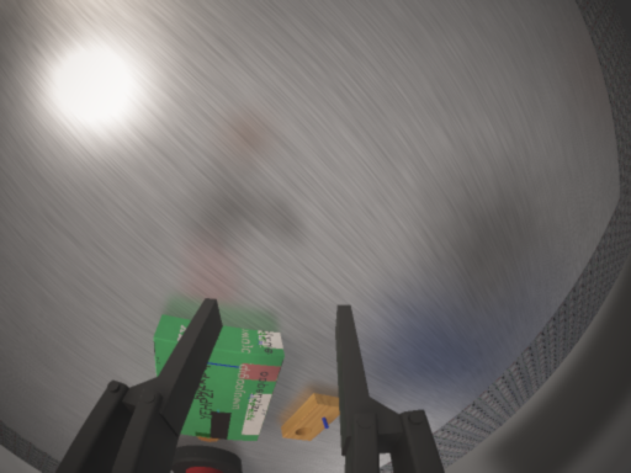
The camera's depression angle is 66 degrees.
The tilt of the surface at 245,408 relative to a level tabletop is 0 degrees.
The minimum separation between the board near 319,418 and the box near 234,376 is 0.032 meters.
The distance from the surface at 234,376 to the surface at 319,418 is 0.113 meters.
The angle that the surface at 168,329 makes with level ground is 90 degrees.
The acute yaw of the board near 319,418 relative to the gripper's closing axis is 58 degrees.
